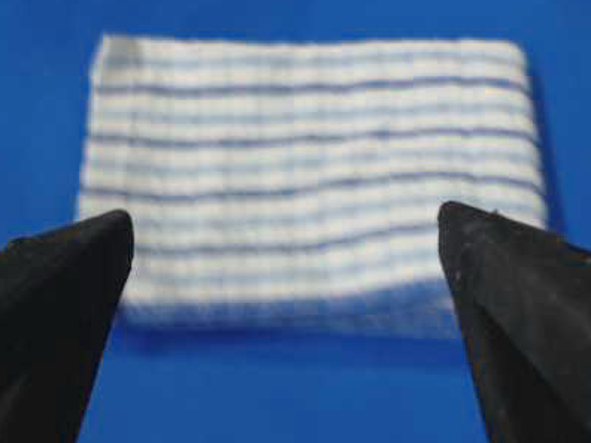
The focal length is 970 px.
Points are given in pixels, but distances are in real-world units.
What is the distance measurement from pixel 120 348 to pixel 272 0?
0.188 meters

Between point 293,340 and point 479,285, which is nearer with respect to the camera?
point 479,285

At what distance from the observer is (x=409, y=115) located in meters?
0.401

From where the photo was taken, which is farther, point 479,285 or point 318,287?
point 318,287

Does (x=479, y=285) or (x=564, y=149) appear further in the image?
(x=564, y=149)

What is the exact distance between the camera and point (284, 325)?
362 mm

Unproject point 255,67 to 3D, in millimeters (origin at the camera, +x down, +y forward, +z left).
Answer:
(-66, 413, 17)

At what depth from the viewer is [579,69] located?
0.431 m

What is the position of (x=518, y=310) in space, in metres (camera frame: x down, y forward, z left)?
(0.011, 0.117, -0.027)

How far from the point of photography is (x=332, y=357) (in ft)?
1.169

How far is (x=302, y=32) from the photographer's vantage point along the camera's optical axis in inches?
17.48

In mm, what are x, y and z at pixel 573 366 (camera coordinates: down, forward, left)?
(14, 98, -28)

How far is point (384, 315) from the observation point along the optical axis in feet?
1.174

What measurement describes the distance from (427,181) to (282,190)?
0.057m

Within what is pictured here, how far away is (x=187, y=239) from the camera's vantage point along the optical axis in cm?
37.3

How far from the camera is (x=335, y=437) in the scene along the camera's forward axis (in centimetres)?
34.0

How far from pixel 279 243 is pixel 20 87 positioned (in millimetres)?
146

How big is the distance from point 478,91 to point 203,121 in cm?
11.5

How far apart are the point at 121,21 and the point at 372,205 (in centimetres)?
15.9

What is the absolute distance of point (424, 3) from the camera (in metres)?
0.454

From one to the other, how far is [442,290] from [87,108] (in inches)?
6.94
